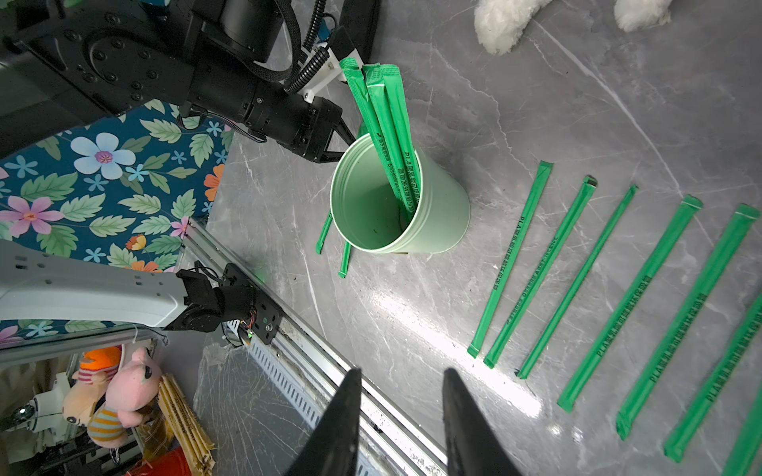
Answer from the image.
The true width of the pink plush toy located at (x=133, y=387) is 87 millimeters.
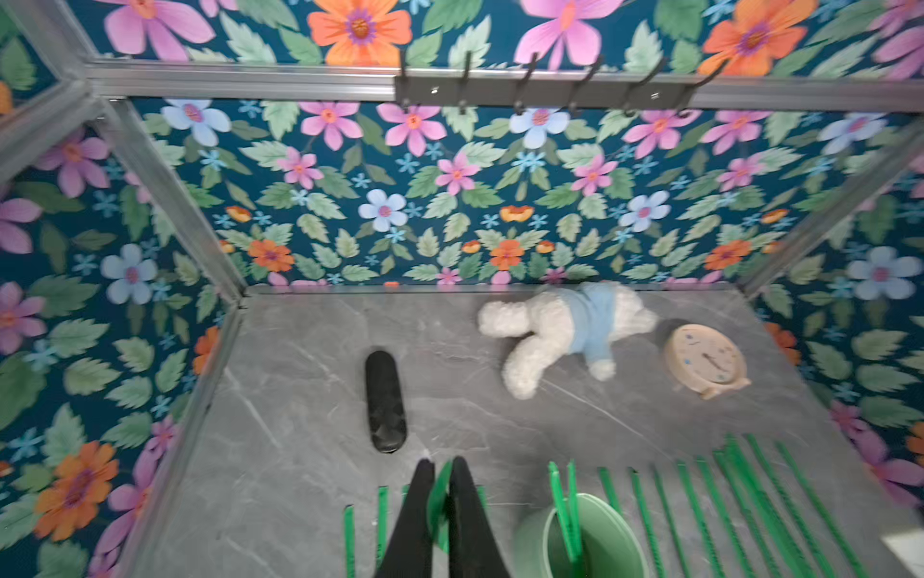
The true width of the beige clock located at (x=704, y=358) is 141 millimeters.
